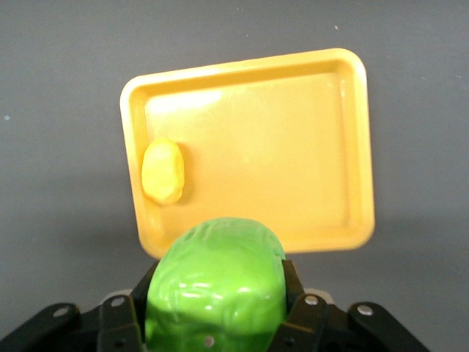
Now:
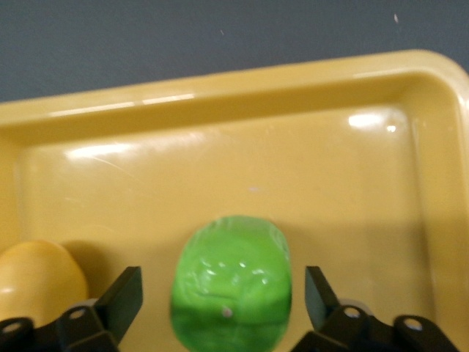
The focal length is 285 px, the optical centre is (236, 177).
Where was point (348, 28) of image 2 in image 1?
[310, 33]
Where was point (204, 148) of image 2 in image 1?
[235, 97]
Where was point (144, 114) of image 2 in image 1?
[207, 79]
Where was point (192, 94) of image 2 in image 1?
[230, 70]
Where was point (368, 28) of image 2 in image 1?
[320, 33]
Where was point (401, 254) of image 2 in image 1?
[331, 150]
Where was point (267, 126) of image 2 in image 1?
[267, 85]
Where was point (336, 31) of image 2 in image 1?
[304, 34]
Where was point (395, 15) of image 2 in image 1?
[335, 26]
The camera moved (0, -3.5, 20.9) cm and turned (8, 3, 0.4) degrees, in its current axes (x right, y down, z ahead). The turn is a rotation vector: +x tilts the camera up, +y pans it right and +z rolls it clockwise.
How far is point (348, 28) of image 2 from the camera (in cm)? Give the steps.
Same point in image 1: (310, 33)
Lens distortion: small
Without the rotation = (310, 33) rotated by (-8, -3, -0.4) degrees = (290, 81)
Shift in x = 290 - 348 = -58 px
Pixels from centre = 290 - 236 = 54 px
Depth = (focal length · move right - pixels from centre · move ahead) / shift = (285 · 0 - 54 · 20.9) / (-58) = (0 - 1128.6) / (-58) = -1128.6 / (-58) = 19.5 cm
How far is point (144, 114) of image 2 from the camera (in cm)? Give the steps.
Same point in image 1: (207, 79)
Lens distortion: small
Without the rotation = (207, 79) rotated by (-8, -3, -0.4) degrees = (193, 121)
Shift in x = 193 - 144 = 49 px
Pixels from centre = 193 - 236 = -43 px
Depth = (focal length · move right - pixels from centre · move ahead) / shift = (285 · 0 - (-43) · 20.9) / 49 = (0 - (-898.7)) / 49 = 898.7 / 49 = 18.3 cm
